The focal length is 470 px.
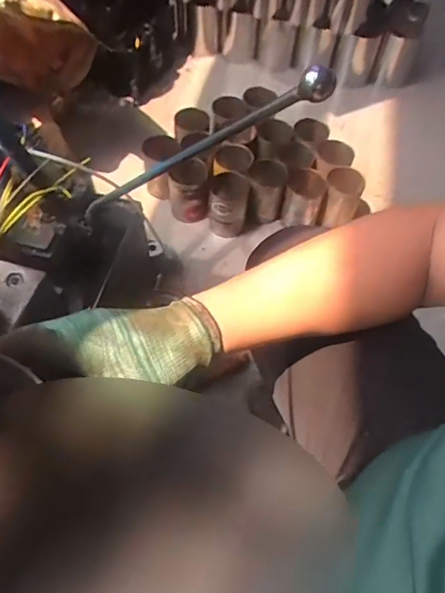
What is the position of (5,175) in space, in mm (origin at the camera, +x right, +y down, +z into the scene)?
(-310, -173, 673)

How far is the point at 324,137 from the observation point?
3.671ft

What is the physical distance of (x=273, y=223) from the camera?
1.16 m

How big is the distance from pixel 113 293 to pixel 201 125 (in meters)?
0.56

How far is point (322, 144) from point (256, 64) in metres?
0.62

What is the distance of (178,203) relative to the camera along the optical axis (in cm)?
111.0

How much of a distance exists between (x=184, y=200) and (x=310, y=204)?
294mm

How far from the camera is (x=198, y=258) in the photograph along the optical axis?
1.11 meters

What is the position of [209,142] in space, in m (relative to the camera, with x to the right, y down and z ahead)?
(-0.013, -0.154, 0.470)

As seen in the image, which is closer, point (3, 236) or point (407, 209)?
point (407, 209)

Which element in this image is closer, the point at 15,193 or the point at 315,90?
the point at 315,90

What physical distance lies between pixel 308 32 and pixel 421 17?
1.031ft

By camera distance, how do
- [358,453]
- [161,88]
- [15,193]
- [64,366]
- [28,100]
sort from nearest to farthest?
[64,366], [358,453], [15,193], [28,100], [161,88]

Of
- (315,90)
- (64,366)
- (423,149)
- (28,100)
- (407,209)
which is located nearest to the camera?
(64,366)

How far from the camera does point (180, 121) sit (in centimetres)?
118.7

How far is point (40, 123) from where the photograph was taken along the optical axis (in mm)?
1071

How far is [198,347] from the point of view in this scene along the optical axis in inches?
14.22

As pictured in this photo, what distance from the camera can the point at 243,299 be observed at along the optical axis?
38.7 cm

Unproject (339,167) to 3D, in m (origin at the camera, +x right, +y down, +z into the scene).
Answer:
(0.269, -0.297, 1.085)

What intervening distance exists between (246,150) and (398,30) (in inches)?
24.06

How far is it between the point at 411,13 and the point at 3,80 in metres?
1.08

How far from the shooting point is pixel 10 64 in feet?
3.52

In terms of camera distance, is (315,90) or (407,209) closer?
(315,90)
